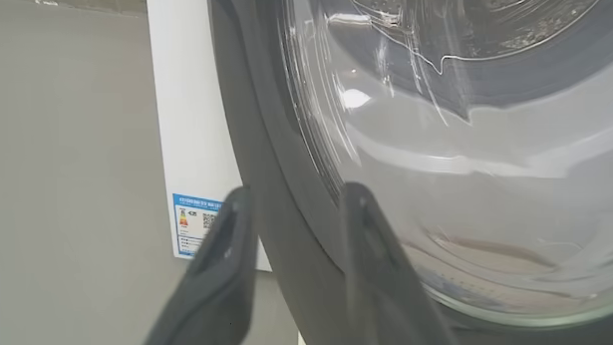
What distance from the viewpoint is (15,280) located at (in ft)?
1.966

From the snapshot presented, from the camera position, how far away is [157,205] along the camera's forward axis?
2.315 feet

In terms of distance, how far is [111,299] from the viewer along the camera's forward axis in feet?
1.954

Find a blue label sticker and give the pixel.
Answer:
(196, 222)

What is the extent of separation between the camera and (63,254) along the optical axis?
63.3 centimetres

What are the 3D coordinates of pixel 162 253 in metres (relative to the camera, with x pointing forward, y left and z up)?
(0.647, 0.183, -0.103)

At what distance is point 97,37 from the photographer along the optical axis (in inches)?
42.24

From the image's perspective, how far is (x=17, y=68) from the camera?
37.09 inches

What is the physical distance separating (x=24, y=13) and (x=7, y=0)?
4.01 inches

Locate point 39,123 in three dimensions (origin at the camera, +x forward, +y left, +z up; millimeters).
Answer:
(820, 447, 82)

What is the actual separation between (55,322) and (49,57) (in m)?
0.630

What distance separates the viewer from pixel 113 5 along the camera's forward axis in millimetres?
1160

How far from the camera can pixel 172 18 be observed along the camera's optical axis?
1.379 feet
